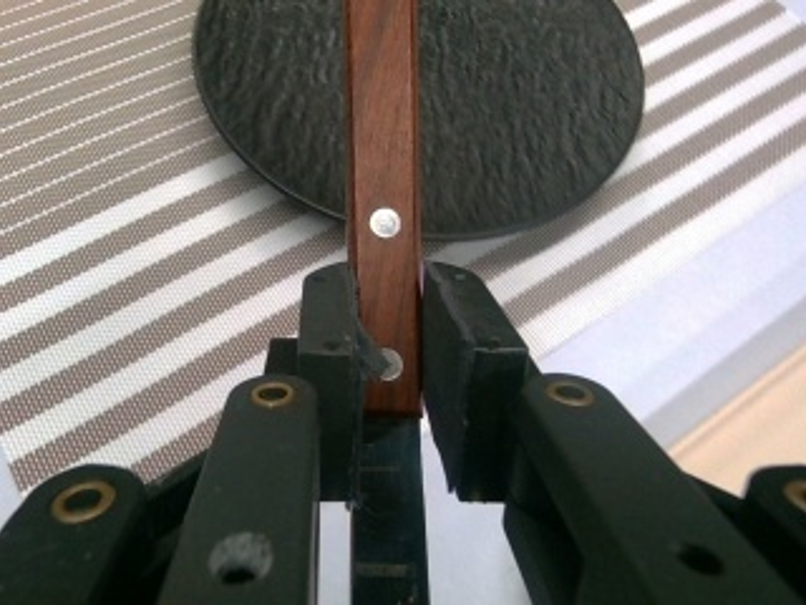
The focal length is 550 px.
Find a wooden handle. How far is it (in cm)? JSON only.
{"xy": [389, 190], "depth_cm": 10.0}
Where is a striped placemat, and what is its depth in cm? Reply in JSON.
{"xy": [119, 258], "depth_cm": 22.5}
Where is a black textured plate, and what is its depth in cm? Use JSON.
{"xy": [530, 61], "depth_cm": 26.5}
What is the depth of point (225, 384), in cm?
20.7
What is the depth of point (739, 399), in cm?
21.4
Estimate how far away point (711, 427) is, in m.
0.21
